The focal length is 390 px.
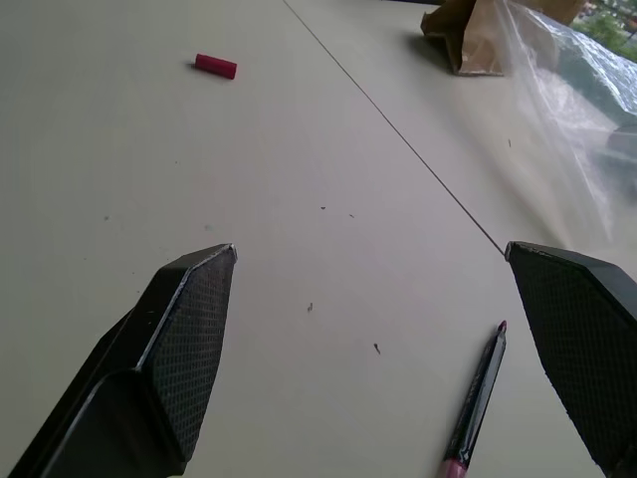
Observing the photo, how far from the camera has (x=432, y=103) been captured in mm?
409

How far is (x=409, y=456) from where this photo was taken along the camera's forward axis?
18.4cm

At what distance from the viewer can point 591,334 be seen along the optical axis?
0.229ft

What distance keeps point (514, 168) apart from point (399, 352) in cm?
25.4

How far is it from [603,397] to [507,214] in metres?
0.29

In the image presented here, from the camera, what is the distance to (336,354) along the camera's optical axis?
0.21 metres

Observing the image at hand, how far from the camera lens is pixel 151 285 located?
7.2 cm

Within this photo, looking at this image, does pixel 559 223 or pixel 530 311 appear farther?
pixel 559 223

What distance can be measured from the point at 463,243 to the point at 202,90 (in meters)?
0.23

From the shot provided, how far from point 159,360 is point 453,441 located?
0.18m

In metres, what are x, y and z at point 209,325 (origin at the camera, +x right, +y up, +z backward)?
(-0.022, -0.018, -0.082)

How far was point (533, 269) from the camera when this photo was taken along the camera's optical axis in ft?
0.29

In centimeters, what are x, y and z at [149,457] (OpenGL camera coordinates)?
(-2.6, -3.5, -6.3)

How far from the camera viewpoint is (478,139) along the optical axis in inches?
15.42

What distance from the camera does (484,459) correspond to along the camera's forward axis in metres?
0.19

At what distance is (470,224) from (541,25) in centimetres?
22.8

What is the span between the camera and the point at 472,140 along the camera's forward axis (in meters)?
0.39

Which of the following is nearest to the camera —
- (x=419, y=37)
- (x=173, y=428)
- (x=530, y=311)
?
(x=173, y=428)

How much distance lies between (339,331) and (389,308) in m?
0.04

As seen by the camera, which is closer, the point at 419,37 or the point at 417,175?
the point at 417,175

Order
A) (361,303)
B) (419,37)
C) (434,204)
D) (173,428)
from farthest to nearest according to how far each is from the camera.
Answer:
(419,37), (434,204), (361,303), (173,428)

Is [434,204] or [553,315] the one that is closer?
[553,315]

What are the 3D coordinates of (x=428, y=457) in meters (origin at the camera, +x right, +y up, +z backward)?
(0.055, -0.105, -0.186)
